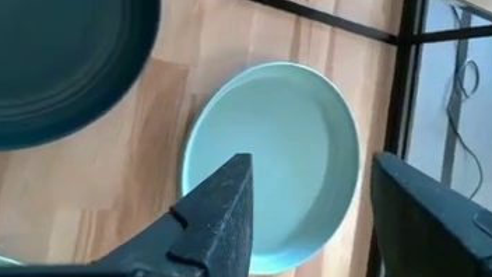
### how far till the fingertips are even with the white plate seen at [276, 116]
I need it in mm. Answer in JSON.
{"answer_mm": 289}

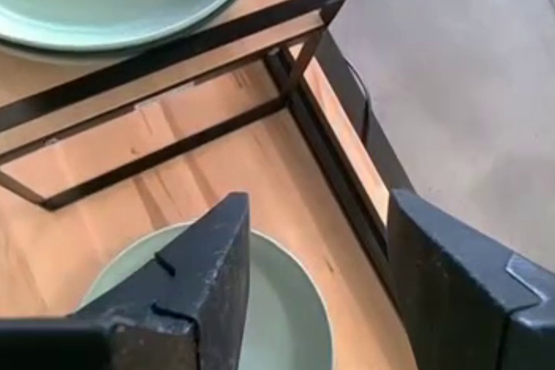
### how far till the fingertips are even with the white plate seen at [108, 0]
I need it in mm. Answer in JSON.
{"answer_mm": 165}

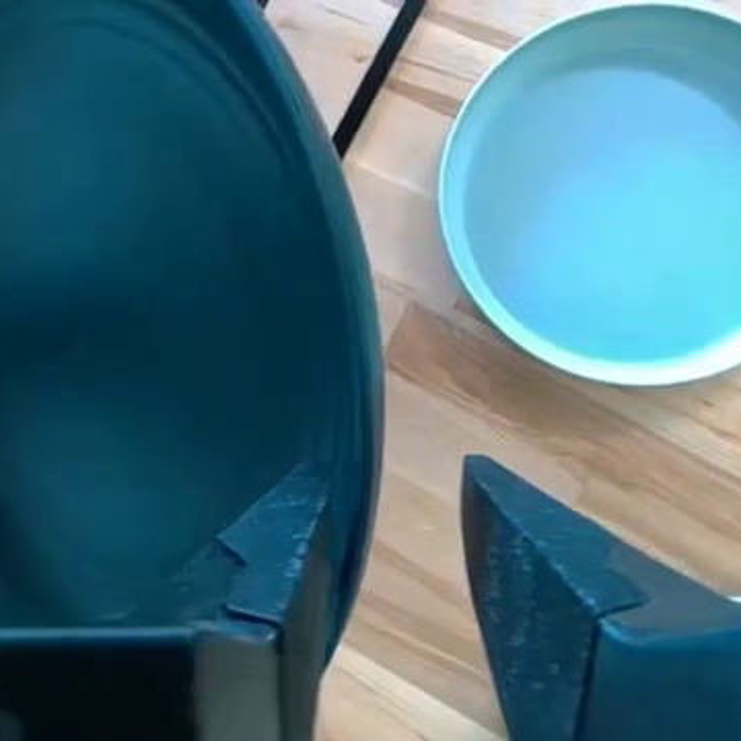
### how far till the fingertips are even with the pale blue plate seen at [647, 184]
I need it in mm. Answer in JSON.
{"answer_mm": 250}

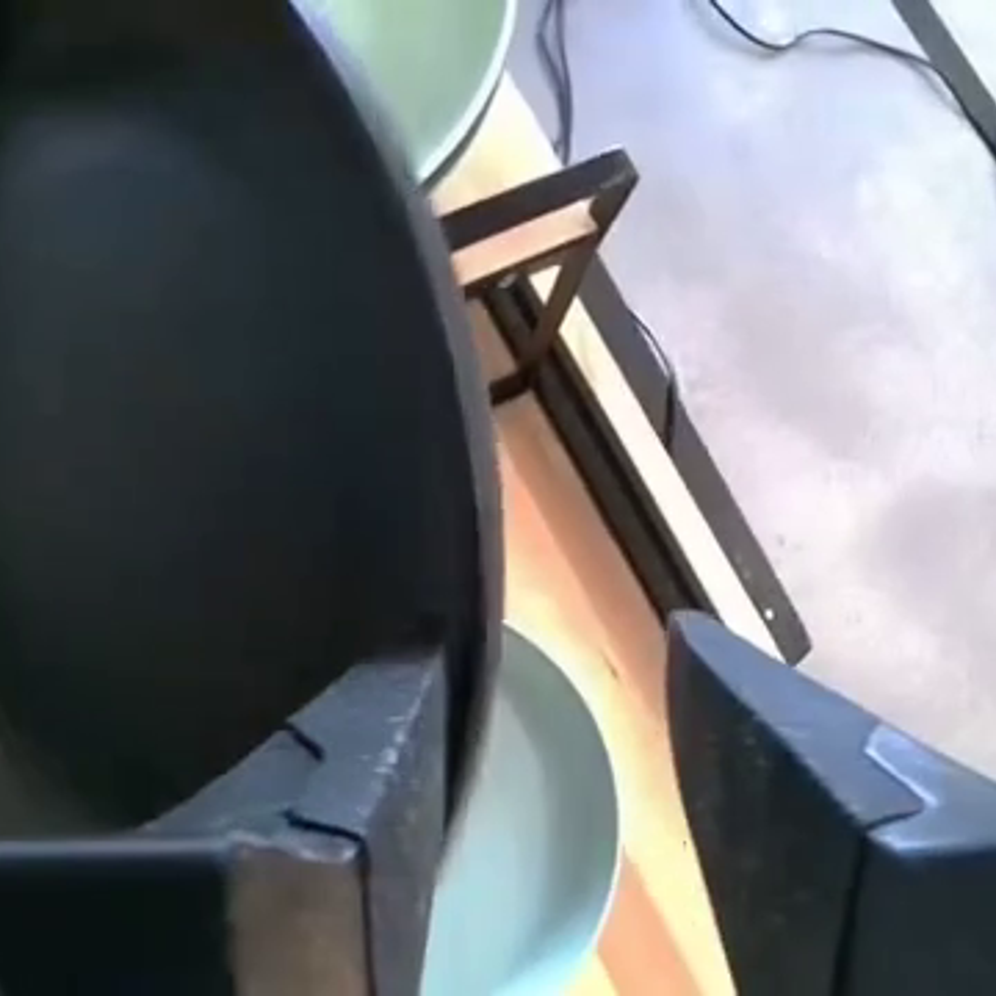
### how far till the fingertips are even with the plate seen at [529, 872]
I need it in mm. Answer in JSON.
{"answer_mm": 208}

